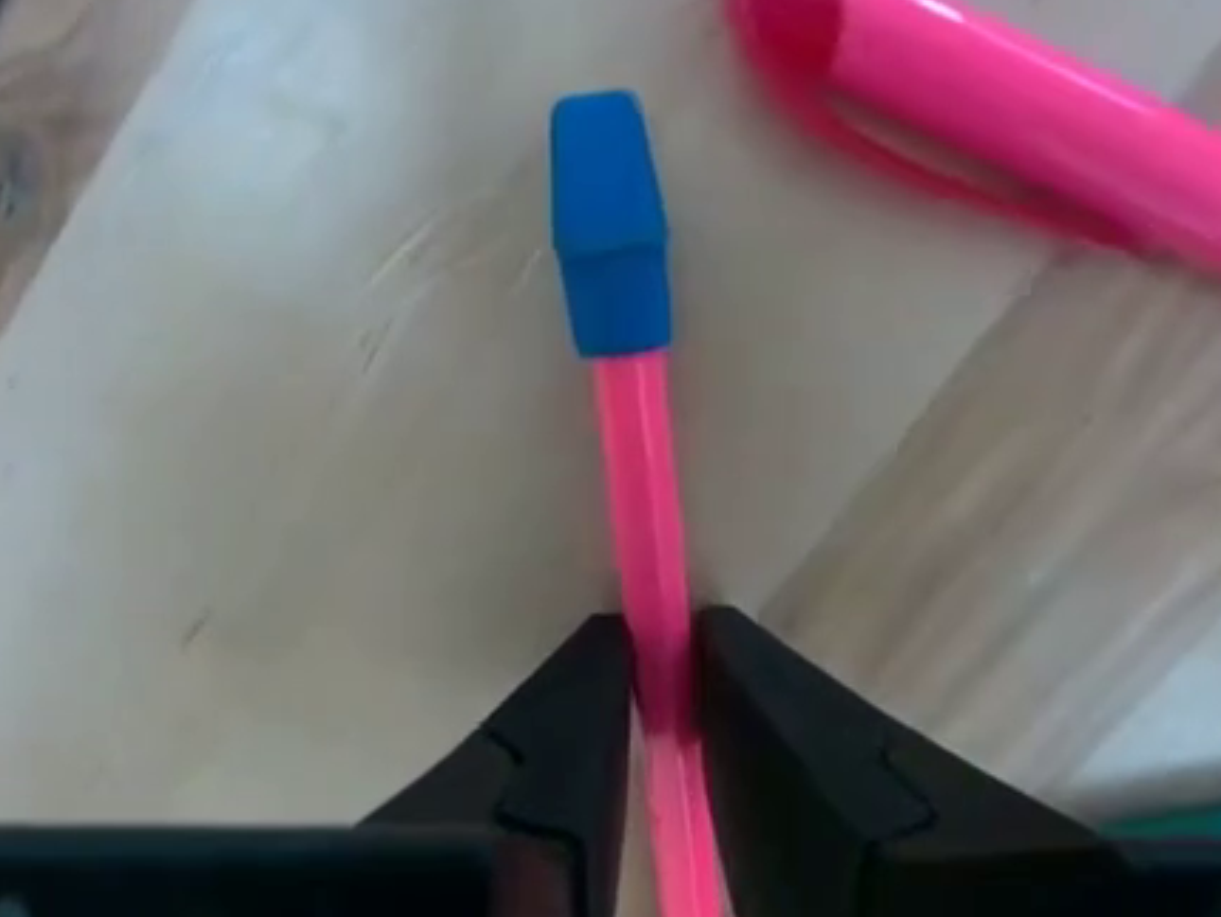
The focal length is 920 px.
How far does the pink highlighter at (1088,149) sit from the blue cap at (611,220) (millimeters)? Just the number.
42
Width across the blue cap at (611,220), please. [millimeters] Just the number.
11
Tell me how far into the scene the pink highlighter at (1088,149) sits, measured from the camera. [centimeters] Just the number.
8.0
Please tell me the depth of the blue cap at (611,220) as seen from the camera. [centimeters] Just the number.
8.3
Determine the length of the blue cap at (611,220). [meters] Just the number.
0.024
